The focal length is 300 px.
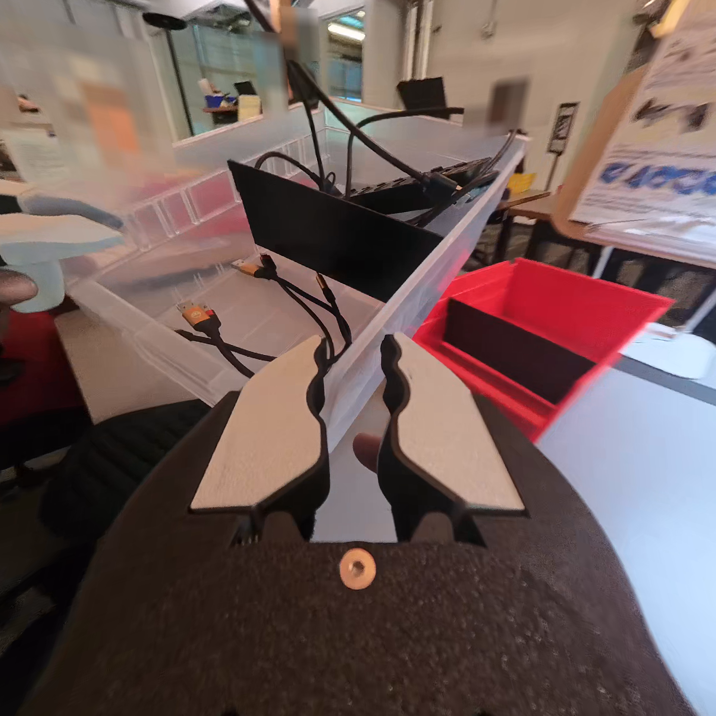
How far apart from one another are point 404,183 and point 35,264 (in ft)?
0.83

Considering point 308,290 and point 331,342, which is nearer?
point 331,342

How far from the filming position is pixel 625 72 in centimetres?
361.5

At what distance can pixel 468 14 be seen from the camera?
3.73m

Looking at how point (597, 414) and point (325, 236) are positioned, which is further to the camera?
point (597, 414)

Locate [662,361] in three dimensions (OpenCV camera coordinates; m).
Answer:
(0.455, 0.006, 0.449)

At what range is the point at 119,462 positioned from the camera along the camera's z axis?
273 millimetres

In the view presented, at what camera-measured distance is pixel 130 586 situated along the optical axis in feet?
0.17

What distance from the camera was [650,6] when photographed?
3026 mm

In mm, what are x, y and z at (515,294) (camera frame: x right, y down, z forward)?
(281, -114, 534)

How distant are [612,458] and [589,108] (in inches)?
191.77

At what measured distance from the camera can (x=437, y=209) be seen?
24.0cm

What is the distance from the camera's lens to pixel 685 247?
38.9 centimetres

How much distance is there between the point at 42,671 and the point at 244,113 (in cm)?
338.9

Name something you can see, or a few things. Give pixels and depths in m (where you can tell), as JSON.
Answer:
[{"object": "white table", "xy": [639, 465], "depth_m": 0.307}, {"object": "red bin", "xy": [542, 329]}, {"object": "hub", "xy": [395, 196], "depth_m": 0.256}]

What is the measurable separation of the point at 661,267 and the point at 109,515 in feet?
8.02

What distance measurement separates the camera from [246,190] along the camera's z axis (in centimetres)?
23.6

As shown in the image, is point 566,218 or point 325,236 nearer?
point 325,236
